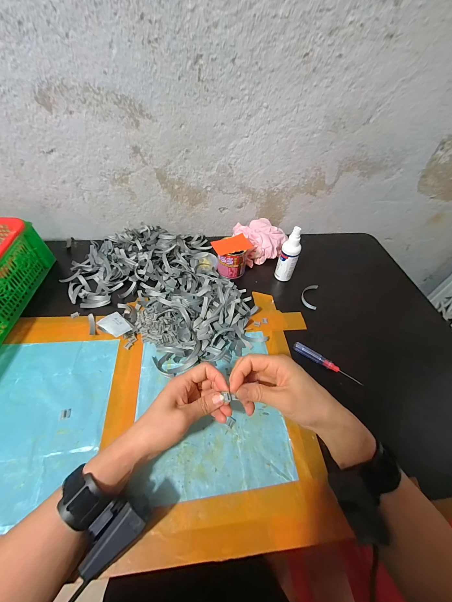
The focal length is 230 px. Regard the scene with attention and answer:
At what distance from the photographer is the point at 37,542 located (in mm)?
211

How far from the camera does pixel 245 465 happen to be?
0.31 m

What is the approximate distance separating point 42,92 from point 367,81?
0.57m

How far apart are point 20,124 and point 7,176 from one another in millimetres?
118

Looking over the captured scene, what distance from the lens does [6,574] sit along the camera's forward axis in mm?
198

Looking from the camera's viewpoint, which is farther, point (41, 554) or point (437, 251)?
point (437, 251)

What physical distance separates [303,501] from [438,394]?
43.1 cm

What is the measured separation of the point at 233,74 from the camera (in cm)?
39.5

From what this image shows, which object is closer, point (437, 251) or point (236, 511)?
point (236, 511)

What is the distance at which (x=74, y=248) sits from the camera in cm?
58.3

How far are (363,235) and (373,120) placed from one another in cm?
28.4

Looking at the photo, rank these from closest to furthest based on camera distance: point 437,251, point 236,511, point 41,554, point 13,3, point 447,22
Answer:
point 41,554 < point 236,511 < point 13,3 < point 447,22 < point 437,251

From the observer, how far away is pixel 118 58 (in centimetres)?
36.7

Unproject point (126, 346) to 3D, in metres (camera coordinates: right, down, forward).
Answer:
(-0.176, 0.081, 0.407)

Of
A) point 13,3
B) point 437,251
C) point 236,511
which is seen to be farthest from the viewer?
point 437,251

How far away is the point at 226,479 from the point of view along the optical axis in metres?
0.30

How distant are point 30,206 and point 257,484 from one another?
70.8 centimetres

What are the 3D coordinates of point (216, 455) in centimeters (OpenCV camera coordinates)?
(-1.4, 21.1, 31.5)

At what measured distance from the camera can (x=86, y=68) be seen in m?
0.37

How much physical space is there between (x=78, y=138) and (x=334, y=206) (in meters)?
0.60

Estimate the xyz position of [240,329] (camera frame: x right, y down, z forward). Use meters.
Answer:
(0.028, 0.054, 0.431)

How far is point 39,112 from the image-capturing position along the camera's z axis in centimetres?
40.8

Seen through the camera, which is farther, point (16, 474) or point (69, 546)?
point (16, 474)
